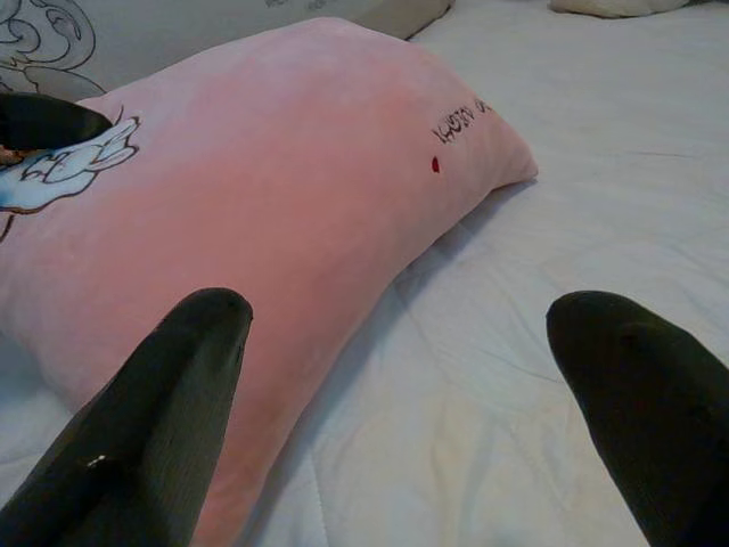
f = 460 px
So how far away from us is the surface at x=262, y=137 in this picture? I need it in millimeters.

The depth is 266mm.

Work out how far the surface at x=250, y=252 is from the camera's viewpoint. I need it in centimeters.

Roughly 22.4cm.

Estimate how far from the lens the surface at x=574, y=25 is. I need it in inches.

Depth: 31.4in.

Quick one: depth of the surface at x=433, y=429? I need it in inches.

Somewhere near 9.7in.

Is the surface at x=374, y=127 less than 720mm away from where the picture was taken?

Yes.

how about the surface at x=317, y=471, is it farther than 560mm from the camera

No.

